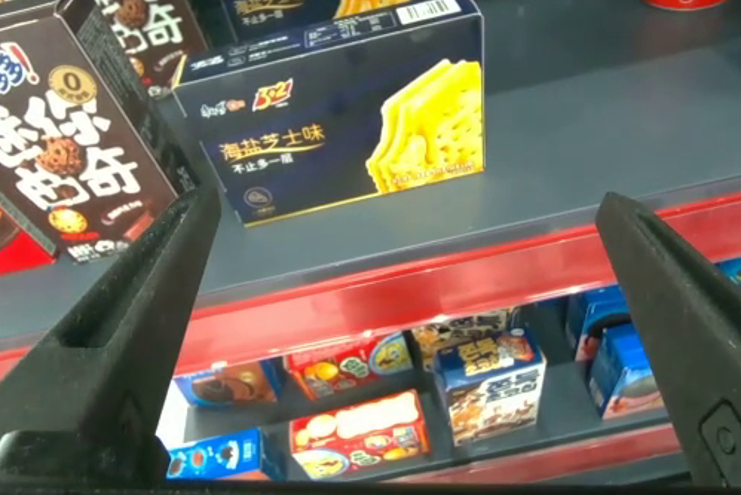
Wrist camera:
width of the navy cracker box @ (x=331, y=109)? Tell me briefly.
Probably around 10.6 centimetres.
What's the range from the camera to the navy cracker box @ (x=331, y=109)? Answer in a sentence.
The depth is 26.7 centimetres.
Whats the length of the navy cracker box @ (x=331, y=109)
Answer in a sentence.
It comes to about 16.1 centimetres.
